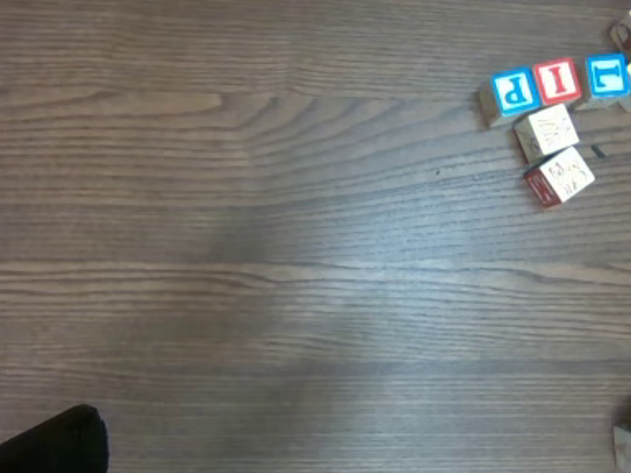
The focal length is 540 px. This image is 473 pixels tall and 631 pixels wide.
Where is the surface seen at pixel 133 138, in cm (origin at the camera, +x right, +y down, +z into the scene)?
(-12.7, -6.9, 39.6)

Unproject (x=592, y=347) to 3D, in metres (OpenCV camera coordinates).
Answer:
(0.208, 0.083, 0.377)

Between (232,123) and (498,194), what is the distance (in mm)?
202

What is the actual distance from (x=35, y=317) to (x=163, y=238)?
0.329 ft

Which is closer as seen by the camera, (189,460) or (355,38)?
(189,460)

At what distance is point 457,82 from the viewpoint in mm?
397

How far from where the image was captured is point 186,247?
15.28 inches

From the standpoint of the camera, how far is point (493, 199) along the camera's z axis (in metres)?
0.39

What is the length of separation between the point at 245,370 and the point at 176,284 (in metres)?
0.08

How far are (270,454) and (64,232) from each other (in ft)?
0.69

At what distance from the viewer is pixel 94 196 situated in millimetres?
392

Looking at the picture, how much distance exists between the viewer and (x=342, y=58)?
1.312 ft

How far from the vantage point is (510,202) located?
38.8 cm

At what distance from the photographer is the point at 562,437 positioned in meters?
0.37

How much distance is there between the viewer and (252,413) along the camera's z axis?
0.38 m

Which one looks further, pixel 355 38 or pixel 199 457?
pixel 355 38

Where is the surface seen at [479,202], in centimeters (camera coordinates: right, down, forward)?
(12.2, -2.5, 38.8)

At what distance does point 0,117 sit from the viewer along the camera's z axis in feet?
1.31

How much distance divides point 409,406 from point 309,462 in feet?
0.26

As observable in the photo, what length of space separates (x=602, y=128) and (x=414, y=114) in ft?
0.48
